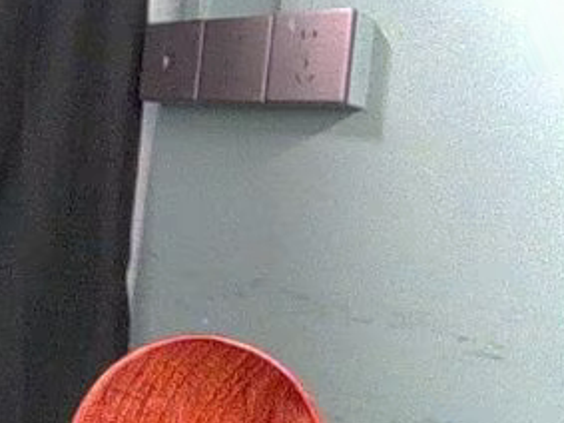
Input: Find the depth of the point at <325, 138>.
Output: 78.1cm.
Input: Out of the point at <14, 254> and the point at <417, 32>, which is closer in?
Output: The point at <417, 32>.
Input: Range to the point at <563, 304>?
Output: 66.2cm.
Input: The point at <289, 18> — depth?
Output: 75.2cm.
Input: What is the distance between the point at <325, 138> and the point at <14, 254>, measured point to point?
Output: 36.3cm.
